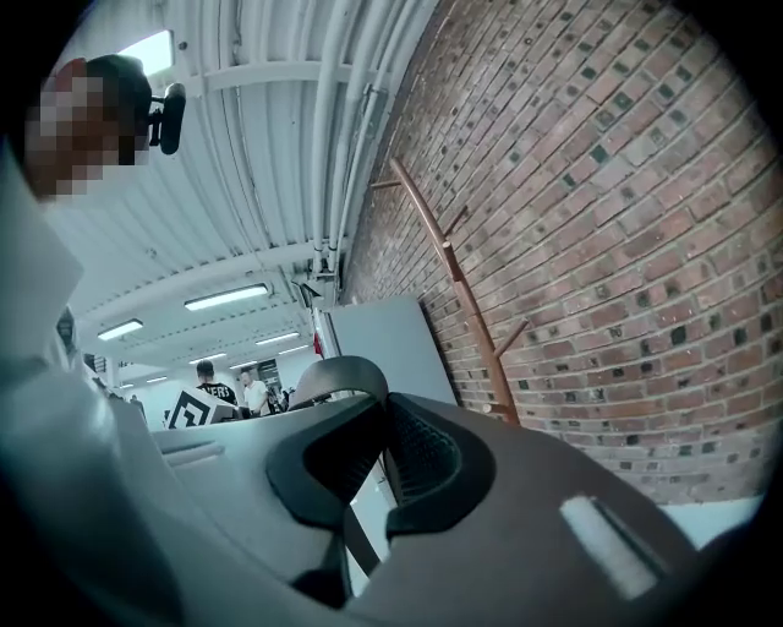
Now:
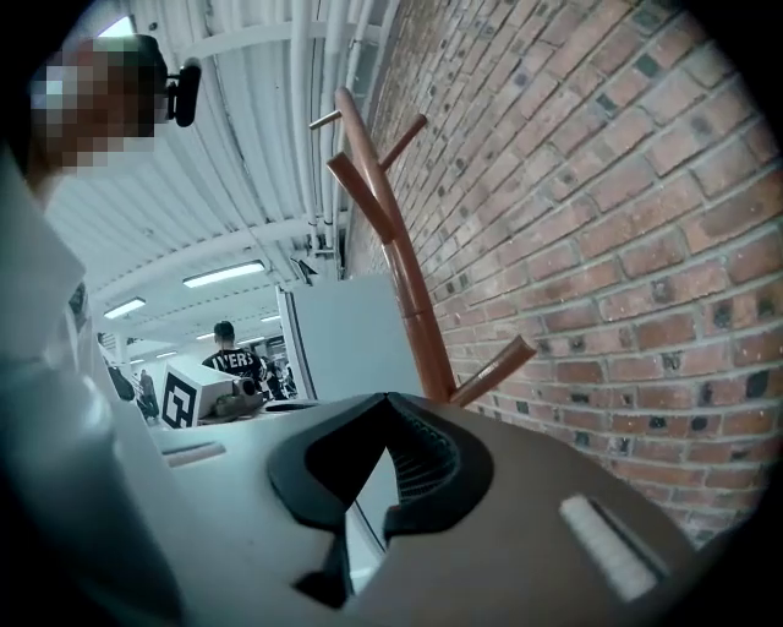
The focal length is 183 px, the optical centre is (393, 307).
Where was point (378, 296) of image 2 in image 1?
[400, 313]
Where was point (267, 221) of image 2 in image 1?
[271, 245]
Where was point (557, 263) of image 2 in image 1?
[535, 282]
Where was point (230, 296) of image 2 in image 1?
[226, 320]
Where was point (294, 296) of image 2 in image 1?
[331, 317]
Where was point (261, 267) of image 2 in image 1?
[264, 290]
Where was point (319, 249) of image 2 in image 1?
[320, 272]
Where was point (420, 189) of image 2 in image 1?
[430, 227]
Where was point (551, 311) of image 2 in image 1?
[533, 313]
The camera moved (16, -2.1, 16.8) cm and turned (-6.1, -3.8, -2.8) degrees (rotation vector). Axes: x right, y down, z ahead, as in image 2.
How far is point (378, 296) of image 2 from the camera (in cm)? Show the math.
Same point in image 1: (400, 313)
Lens distortion: small
Corrected for the turn = (400, 313) rotated by (6.1, 3.8, 2.8) degrees = (412, 294)
Disparity in x = 412 - 378 = 34 px
Pixels from centre = 412 - 393 = 19 px
Depth = (focal length * move right - pixels from centre * move ahead) / disparity = (183 * 16 - 19 * 16.8) / 34 = (2928 - 319.2) / 34 = 2608.8 / 34 = 76.7 cm
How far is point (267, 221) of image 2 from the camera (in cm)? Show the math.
Same point in image 1: (271, 245)
Lens distortion: too large to triangulate
Estimated depth: about 189.5 cm
